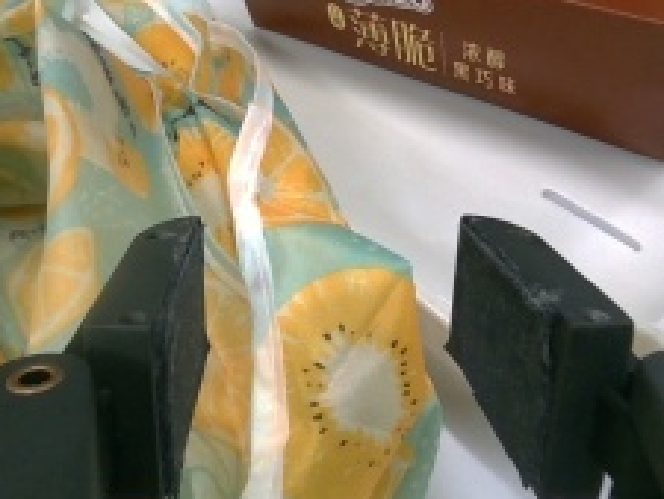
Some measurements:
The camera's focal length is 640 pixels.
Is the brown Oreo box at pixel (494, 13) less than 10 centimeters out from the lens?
no
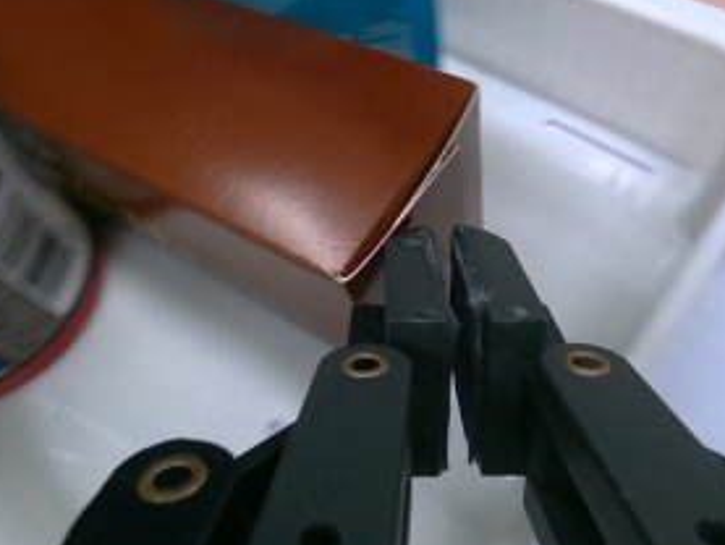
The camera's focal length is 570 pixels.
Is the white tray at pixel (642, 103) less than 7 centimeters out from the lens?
no
